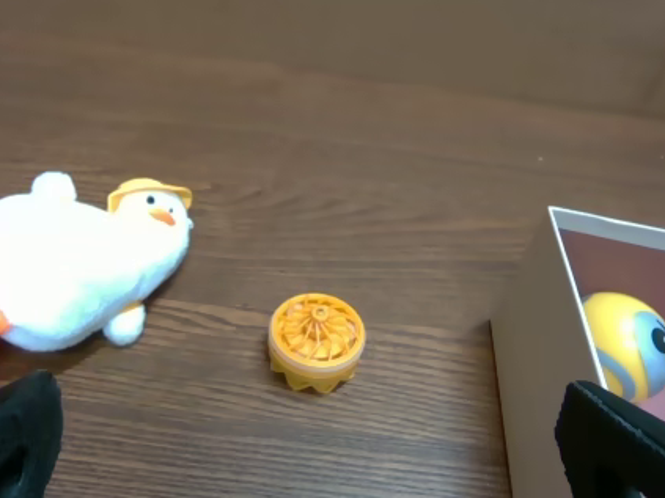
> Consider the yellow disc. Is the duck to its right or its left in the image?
left
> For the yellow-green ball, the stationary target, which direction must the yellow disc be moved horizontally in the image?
right
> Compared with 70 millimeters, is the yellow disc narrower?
yes
